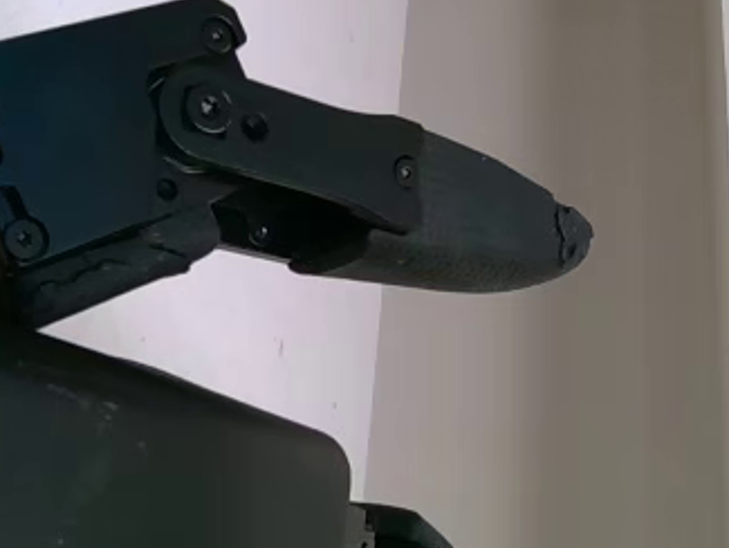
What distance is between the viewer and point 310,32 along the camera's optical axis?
0.530 m

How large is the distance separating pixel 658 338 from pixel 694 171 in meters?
0.174

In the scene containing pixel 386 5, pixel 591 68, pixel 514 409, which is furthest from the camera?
pixel 591 68

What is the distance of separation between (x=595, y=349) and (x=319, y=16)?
43.2 cm

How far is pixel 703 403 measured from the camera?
79.0 cm

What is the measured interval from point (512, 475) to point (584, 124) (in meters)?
0.362

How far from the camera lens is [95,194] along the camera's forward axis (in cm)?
8.0

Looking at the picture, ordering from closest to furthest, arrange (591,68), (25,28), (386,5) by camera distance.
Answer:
1. (25,28)
2. (386,5)
3. (591,68)

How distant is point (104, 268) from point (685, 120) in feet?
2.958

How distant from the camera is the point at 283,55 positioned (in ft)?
1.607

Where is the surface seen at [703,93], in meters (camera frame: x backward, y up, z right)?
(-0.846, 0.169, 0.313)

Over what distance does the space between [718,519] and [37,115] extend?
2.481ft

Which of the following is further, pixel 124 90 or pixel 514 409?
pixel 514 409

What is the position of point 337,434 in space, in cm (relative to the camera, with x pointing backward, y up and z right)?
(-59.0, -10.5, -1.9)

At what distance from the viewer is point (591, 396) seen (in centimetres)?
81.1

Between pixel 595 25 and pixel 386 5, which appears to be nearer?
pixel 386 5

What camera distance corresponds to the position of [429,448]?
0.808 meters

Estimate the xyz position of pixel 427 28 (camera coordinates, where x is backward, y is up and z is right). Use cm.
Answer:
(-89.9, 25.1, 6.3)

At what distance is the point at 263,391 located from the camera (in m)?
0.472

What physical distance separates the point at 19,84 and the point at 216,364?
0.352 m

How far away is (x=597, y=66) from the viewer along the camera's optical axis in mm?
941

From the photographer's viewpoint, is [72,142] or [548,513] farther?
[548,513]

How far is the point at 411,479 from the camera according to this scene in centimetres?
79.9
